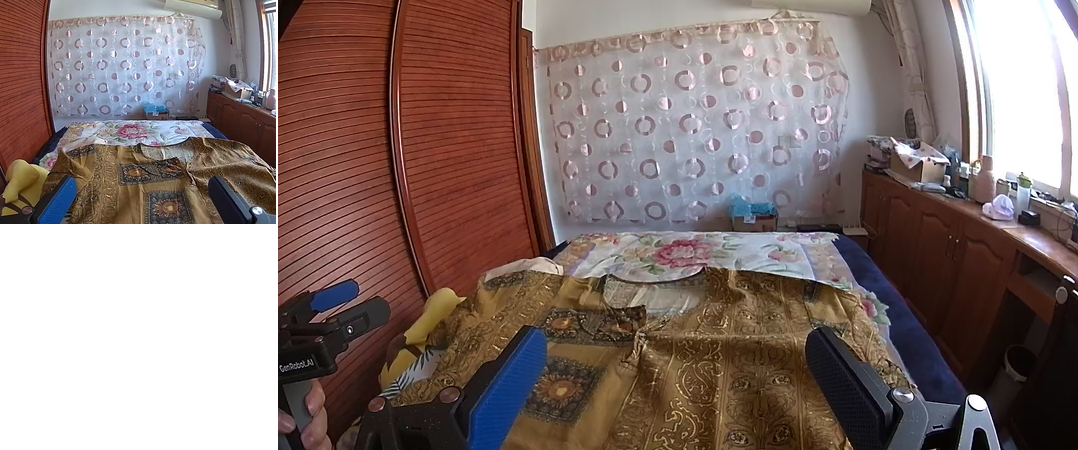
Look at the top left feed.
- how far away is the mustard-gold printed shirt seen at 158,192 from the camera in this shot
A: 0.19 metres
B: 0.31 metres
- B
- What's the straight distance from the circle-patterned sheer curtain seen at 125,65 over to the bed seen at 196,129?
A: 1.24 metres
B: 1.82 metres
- A
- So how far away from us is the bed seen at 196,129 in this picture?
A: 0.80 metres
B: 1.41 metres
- B
